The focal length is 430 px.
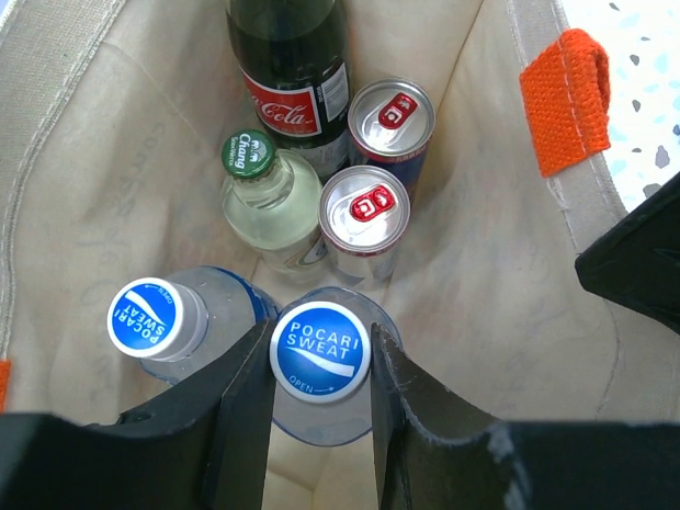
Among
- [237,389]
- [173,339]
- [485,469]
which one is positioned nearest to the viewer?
[485,469]

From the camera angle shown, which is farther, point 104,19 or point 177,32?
point 177,32

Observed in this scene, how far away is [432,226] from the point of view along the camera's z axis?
0.318 meters

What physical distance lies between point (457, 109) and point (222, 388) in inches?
8.76

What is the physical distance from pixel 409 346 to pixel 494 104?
17.3cm

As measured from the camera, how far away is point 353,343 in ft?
0.393

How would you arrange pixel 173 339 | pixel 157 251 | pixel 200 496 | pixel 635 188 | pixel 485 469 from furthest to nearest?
pixel 635 188 > pixel 157 251 > pixel 173 339 > pixel 200 496 > pixel 485 469

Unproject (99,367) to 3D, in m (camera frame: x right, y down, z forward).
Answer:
(-0.106, 0.050, 0.187)

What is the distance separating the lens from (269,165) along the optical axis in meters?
0.213

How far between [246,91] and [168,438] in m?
0.246

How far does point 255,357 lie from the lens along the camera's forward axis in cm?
10.8

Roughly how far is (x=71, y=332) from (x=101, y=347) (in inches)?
0.72

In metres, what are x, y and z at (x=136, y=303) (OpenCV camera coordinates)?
(-0.075, 0.018, 0.157)

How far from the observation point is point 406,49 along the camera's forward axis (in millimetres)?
235

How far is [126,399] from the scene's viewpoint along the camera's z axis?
208 millimetres

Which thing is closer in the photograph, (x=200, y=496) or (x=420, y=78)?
(x=200, y=496)

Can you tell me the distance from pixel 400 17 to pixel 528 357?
172mm

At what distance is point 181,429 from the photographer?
0.203 feet

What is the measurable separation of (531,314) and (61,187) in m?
0.199

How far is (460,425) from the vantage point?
0.219 feet

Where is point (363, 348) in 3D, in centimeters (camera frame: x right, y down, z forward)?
(0.7, 2.6, 12.0)

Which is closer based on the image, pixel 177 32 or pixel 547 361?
pixel 547 361

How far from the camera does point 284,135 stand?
0.862ft
